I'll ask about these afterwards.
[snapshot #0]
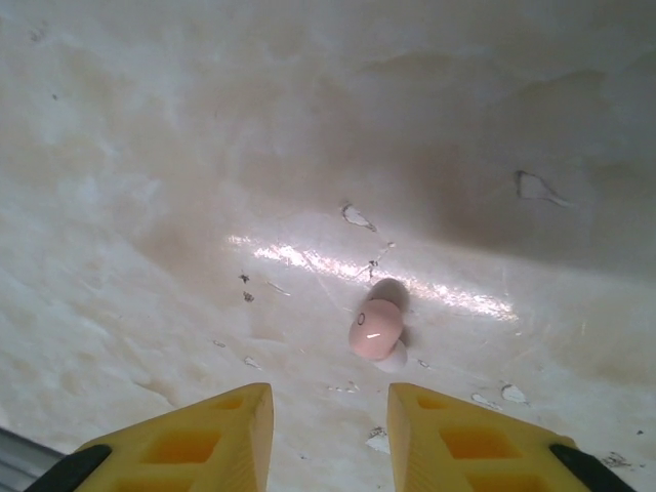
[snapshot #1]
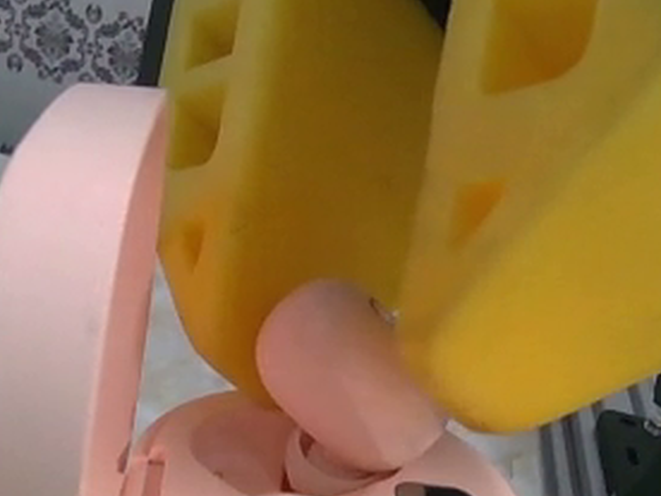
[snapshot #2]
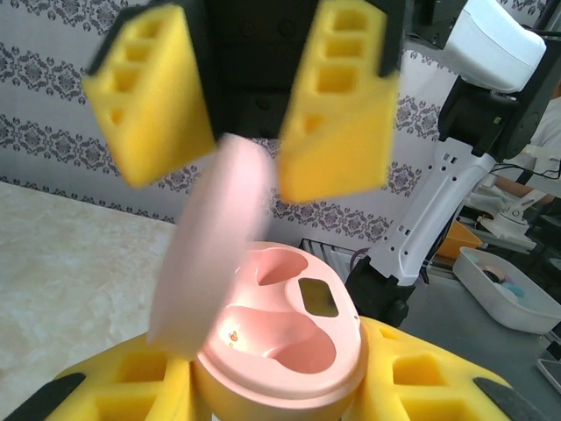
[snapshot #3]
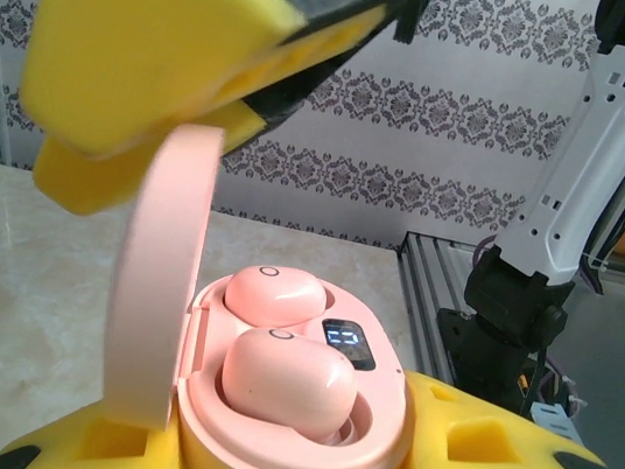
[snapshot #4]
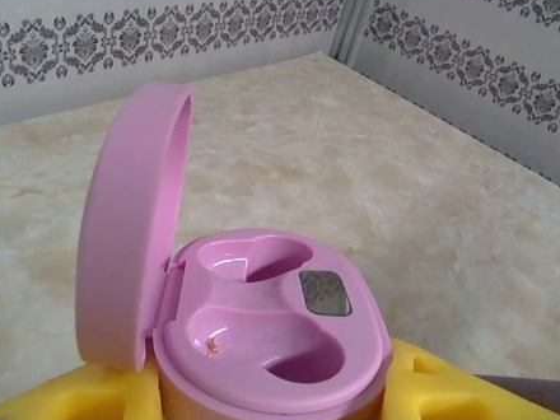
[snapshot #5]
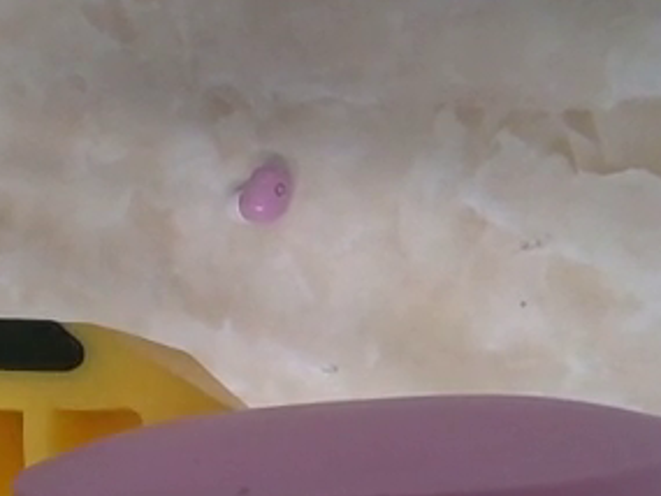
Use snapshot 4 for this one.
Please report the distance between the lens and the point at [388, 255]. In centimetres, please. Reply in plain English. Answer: It's roughly 51.0 cm from the lens.
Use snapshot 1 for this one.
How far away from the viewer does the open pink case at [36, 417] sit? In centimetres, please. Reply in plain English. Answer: Somewhere near 5.8 cm.
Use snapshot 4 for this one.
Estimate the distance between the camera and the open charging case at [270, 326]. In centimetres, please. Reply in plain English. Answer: Its depth is about 8.8 cm.
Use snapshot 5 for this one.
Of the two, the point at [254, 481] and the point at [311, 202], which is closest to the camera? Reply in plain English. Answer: Should be the point at [254, 481].
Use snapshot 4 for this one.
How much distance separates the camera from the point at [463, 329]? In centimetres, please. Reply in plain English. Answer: The camera is 45.6 cm from the point at [463, 329].
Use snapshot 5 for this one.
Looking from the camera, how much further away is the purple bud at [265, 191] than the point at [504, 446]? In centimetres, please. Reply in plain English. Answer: Approximately 26.1 cm.
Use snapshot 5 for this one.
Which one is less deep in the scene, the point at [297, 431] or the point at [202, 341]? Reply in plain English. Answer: Pretty sure it's the point at [297, 431].
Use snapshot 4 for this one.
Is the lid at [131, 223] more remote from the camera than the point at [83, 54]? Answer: no
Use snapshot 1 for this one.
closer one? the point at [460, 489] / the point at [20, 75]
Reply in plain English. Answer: Closer: the point at [460, 489]
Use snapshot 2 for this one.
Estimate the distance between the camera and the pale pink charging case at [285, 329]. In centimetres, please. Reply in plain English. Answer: 7.4 cm, roughly.
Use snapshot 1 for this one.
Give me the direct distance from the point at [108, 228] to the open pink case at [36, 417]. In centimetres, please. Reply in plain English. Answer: My estimate is 1.3 cm.
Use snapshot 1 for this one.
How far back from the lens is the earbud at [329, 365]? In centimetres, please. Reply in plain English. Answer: Close to 8.7 cm.
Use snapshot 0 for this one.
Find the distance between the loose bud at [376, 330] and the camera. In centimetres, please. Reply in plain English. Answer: Looks like 12.9 cm.
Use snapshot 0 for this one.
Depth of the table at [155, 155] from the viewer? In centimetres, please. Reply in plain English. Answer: It's about 14.4 cm away.
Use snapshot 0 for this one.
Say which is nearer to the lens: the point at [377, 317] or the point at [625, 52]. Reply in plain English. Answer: It's the point at [625, 52].
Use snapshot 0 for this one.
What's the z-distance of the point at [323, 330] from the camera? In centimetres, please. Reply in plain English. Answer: It's about 15.2 cm away.
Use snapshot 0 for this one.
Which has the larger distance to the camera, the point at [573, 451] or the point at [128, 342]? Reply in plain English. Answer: Farther: the point at [128, 342]
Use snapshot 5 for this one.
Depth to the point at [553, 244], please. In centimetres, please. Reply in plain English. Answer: It's about 31.5 cm away.
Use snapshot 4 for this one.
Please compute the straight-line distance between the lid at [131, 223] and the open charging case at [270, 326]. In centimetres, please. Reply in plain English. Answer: About 3.8 cm apart.
